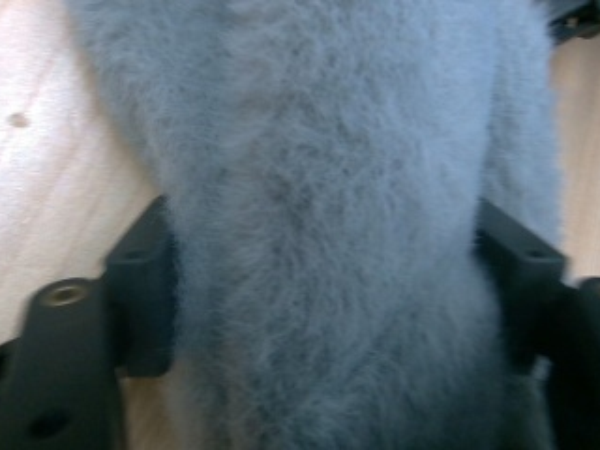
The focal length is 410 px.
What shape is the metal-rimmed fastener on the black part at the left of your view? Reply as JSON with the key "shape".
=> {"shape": "round"}
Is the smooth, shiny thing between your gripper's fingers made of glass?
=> No, it's soft and fuzzy.
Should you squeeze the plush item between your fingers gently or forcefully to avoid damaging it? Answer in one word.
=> Gently
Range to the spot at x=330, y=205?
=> It's about 3.1 in away.
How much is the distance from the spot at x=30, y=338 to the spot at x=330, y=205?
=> Around 2.1 in.
